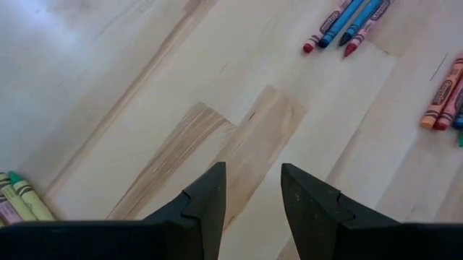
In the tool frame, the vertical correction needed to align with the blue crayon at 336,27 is 7 centimeters up.
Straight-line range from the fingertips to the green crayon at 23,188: 20 centimeters.
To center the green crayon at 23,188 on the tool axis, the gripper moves 18 centimeters left and 5 centimeters down.
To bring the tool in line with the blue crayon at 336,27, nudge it right.
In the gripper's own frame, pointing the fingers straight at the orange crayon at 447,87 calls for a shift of 18 centimeters right and 2 centimeters up.
